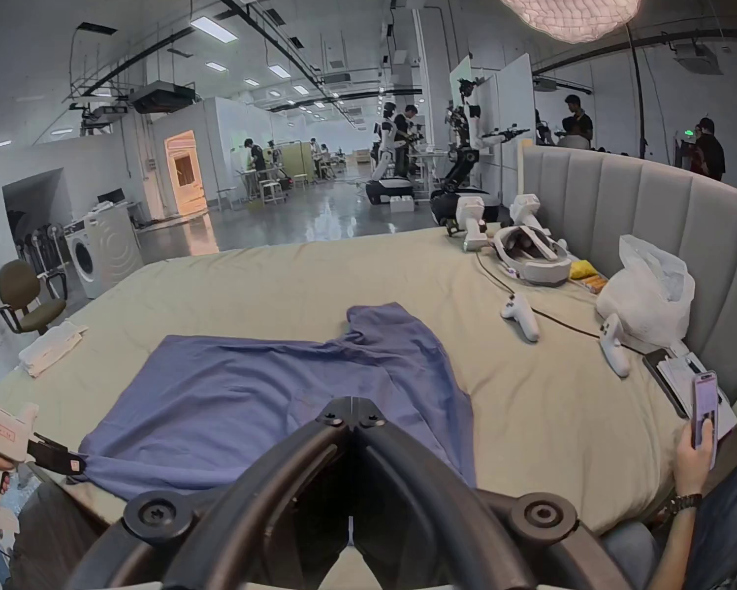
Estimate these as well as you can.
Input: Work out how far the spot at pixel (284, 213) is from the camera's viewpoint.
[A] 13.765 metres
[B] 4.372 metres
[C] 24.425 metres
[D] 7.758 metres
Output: [B]
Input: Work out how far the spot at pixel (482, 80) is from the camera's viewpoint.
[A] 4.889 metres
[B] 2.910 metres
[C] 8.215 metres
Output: [B]
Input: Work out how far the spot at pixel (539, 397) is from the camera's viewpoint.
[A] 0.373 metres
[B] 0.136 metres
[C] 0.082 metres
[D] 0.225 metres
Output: [A]
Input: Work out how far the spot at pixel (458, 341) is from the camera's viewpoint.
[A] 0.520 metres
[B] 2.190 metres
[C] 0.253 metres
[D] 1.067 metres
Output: [A]
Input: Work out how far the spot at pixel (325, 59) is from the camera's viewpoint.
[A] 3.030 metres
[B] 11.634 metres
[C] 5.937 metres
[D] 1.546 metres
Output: [C]
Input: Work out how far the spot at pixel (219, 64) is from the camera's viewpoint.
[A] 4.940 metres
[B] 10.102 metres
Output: [A]
